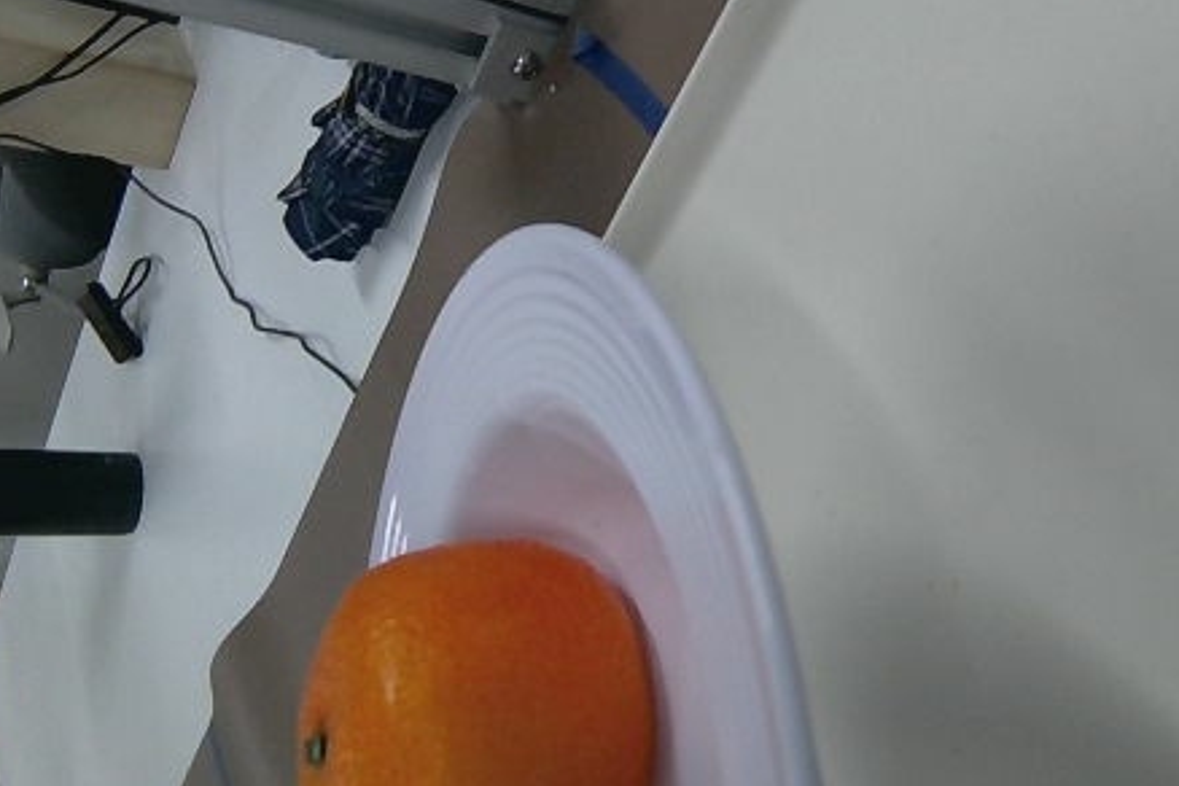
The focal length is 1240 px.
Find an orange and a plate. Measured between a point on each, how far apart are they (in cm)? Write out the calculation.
Orange: at (477, 709), depth ≈ 19.6 cm
Plate: at (561, 423), depth ≈ 21.7 cm
Gap in the image plane ≈ 4.5 cm
Depth gap = 21.7 − 19.6 = 2.1 cm
Straight-line distance = √(gap in the image plane² + depth gap²) = √(4.5² + 2.1²) = 5.0 cm
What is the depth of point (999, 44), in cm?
27.5
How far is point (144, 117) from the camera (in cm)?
105.1
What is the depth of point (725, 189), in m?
0.342
